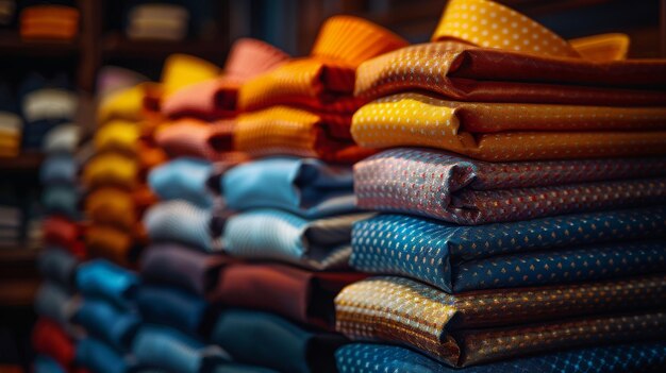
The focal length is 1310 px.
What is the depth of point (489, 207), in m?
1.48
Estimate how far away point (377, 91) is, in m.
1.63
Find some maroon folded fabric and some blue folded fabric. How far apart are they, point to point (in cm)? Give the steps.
Maroon folded fabric: at (284, 291), depth ≈ 176.0 cm
Blue folded fabric: at (290, 186), depth ≈ 177.2 cm
Difference across the image ≈ 14.2 cm
Depth difference = 177.2 - 176.0 = 1.2 cm
Straight-line distance = √(difference across the image² + depth difference²) = √(14.2² + 1.2²) = 14.3 cm
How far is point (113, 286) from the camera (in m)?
2.38
